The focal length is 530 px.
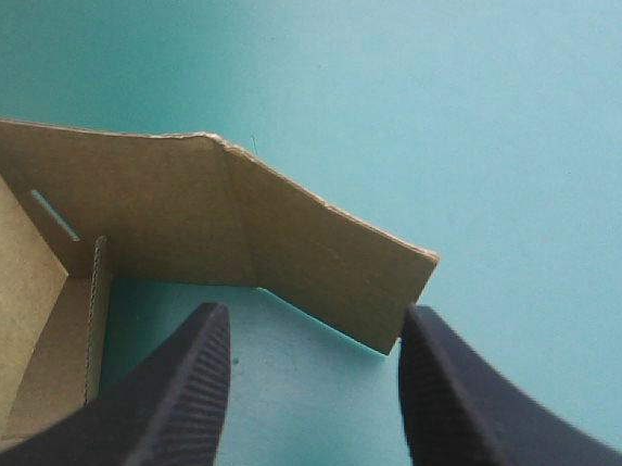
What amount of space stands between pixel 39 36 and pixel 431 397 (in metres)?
0.502

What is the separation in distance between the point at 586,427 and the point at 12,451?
0.362 meters

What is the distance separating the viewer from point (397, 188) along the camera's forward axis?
0.412 metres

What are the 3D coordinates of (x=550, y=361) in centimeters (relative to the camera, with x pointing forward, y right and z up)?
(36.3, 15.8, -8.4)

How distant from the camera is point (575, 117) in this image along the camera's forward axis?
43.2cm

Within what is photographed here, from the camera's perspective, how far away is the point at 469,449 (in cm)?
7.8

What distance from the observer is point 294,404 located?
353 millimetres

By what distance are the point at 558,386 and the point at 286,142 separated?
0.259 m

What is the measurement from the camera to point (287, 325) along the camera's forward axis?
0.370 metres

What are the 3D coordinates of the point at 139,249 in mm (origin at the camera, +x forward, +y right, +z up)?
(333, -106, -10)

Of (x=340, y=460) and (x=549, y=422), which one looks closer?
(x=549, y=422)

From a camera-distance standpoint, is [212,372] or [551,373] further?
[551,373]

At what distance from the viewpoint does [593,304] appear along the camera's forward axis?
37.7 cm

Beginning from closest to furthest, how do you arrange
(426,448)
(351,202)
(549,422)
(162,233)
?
(549,422) < (426,448) < (162,233) < (351,202)

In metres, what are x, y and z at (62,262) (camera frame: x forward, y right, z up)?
(0.344, -0.158, -0.018)

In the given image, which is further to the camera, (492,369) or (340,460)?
(340,460)

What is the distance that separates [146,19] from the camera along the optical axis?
1.581ft

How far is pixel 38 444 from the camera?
0.226 feet

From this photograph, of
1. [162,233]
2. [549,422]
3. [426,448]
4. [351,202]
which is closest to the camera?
[549,422]

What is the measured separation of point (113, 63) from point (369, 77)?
0.731 ft

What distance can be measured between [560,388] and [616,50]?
0.956 ft

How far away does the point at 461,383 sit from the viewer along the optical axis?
0.088 meters

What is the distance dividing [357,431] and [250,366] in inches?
3.14
